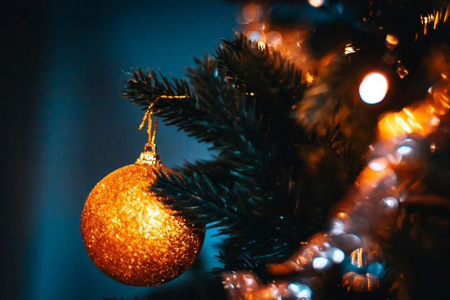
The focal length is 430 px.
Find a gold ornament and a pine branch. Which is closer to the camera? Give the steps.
Gold ornament: at (136, 226), depth ≈ 21.2 cm
Pine branch: at (225, 214), depth ≈ 18.0 cm
Compare the depths: 18.0 < 21.2
Closer to the camera: pine branch
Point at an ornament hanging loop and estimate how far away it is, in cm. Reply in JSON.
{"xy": [150, 144], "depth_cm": 25.2}
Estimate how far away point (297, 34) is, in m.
0.264
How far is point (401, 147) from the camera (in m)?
0.170
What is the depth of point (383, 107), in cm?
19.4
